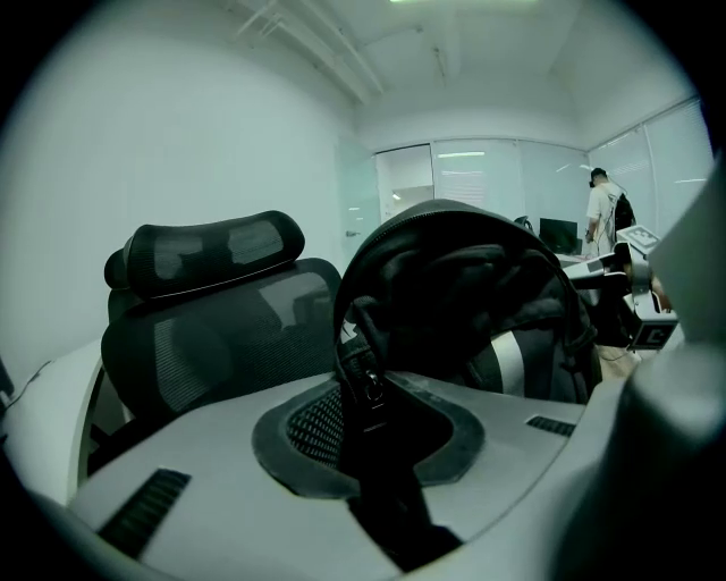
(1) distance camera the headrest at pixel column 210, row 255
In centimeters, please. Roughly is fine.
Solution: 28 cm or so.
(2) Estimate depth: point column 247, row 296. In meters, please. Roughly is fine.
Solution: The camera is 0.32 m from point column 247, row 296.
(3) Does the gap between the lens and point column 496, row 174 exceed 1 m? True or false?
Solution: true
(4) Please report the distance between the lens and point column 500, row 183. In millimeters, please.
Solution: Approximately 2037 mm.
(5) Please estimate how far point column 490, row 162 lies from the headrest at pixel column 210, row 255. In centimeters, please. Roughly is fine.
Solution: roughly 351 cm
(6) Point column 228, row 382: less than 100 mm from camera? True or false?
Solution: false
